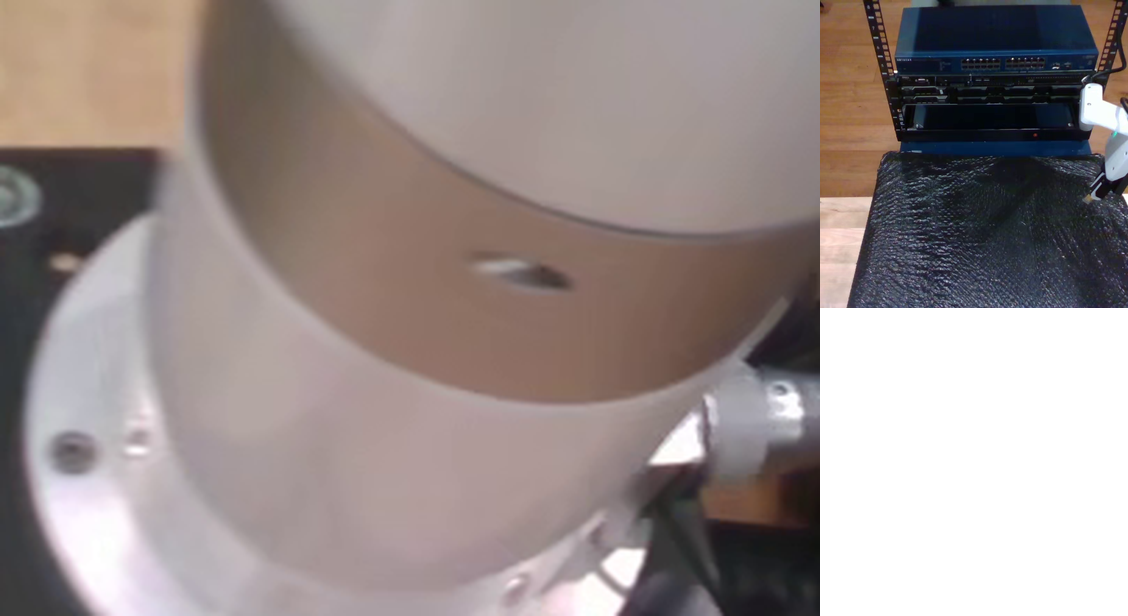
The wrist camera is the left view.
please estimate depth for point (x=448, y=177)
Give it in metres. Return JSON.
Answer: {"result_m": 0.168}
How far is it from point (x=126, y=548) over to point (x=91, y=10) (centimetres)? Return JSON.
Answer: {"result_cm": 14.1}
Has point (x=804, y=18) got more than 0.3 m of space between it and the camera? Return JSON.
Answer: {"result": false}
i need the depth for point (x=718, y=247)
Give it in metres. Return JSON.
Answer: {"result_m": 0.170}
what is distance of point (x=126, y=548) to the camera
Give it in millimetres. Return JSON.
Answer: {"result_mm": 295}
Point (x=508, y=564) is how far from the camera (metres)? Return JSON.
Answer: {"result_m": 0.242}
